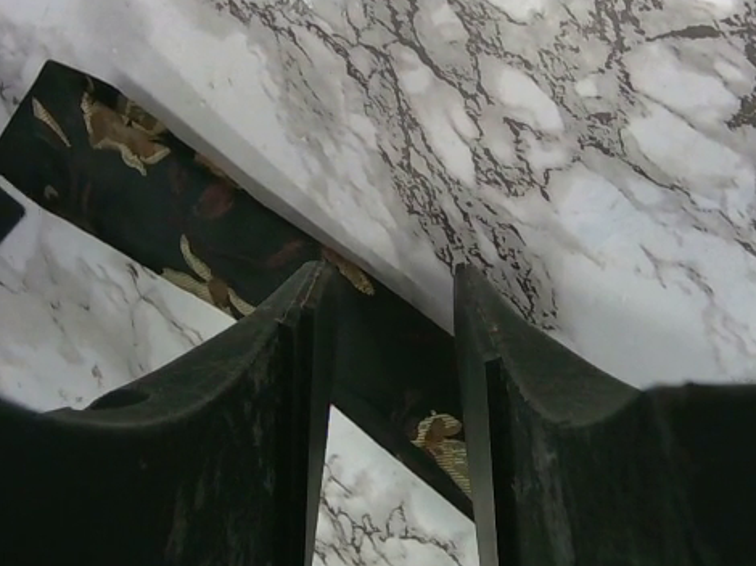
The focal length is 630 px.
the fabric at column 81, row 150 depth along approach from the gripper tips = 42 millimeters.
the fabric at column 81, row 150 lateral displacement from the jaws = 88 millimeters left.
